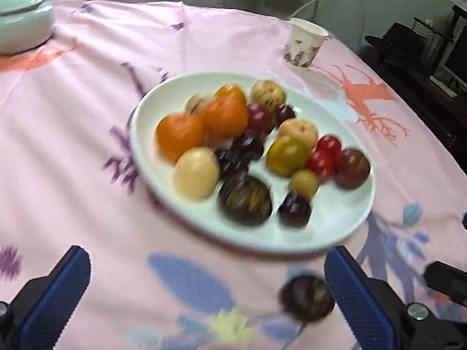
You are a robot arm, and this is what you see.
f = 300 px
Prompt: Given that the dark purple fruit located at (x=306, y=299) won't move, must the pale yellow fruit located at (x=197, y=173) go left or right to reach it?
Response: right

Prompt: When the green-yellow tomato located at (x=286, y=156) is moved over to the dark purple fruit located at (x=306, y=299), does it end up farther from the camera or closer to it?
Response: closer

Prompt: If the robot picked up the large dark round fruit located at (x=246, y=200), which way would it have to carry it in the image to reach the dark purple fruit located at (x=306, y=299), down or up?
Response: down

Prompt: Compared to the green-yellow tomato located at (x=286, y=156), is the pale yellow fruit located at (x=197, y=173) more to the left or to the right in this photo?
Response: left

